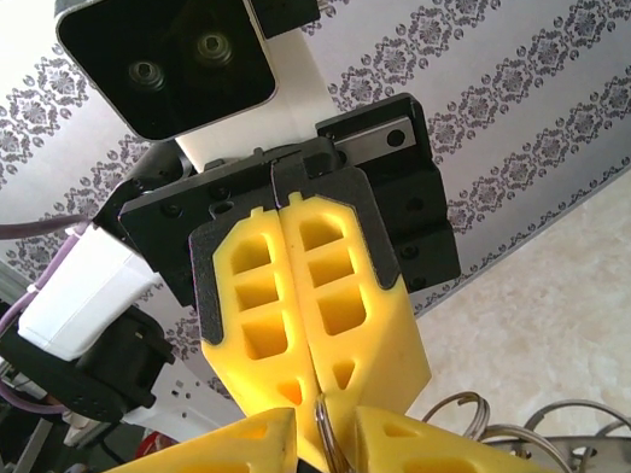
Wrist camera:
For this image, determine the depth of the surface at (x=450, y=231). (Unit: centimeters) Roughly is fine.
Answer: The camera is 17 cm from the surface at (x=450, y=231).
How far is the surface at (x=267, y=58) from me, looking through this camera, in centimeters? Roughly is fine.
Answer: The surface at (x=267, y=58) sits about 12 cm away.
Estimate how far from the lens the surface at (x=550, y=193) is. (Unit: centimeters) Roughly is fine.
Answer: It's roughly 79 cm from the lens.
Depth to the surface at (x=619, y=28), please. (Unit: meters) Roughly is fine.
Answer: I'd estimate 0.68 m.
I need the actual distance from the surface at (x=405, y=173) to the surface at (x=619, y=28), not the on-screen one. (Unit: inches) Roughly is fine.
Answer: About 28 in apart.
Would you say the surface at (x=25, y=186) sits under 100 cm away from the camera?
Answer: Yes.
